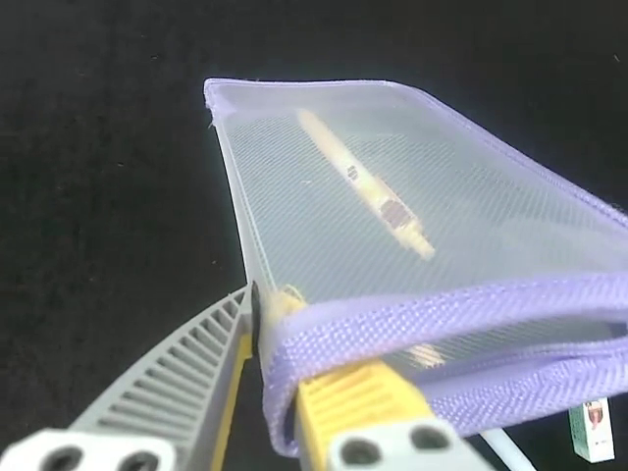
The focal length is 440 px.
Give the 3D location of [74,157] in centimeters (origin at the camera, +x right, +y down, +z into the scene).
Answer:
(-15.5, -5.1, 28.7)

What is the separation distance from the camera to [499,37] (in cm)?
38.3

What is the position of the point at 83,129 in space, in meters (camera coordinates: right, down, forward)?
(-0.151, -0.071, 0.292)

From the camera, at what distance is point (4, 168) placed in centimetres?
27.7

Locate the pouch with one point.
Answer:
(412, 226)

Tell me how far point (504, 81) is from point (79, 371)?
1.247ft

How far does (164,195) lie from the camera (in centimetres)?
29.3

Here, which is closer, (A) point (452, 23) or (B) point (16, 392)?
(B) point (16, 392)

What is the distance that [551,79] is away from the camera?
0.39 m

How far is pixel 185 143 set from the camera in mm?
303

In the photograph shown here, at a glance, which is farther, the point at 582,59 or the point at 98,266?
the point at 582,59

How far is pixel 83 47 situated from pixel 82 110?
47mm

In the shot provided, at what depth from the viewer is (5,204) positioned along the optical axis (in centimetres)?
27.3

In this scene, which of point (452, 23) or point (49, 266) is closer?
point (49, 266)

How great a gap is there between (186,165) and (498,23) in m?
0.29

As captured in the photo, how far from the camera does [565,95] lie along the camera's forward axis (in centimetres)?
38.4

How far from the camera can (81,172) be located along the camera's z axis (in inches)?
11.25

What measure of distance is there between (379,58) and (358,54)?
0.02 metres
